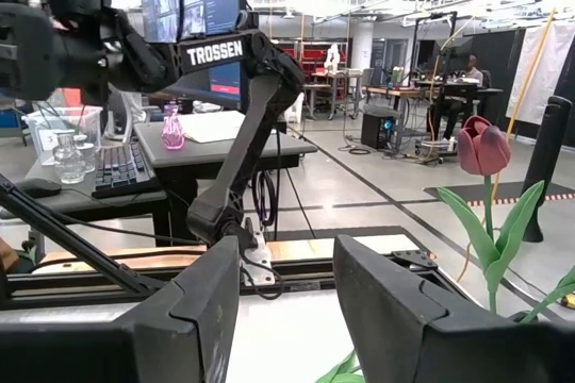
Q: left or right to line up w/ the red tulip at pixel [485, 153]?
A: right
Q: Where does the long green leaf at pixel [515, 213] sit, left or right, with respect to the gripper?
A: right
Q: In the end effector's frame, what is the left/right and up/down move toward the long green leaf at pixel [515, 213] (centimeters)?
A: right 20.6, then down 5.9
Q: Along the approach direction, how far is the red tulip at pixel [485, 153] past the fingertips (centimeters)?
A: 15.7
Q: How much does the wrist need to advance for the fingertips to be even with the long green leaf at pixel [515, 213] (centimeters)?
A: 16.3
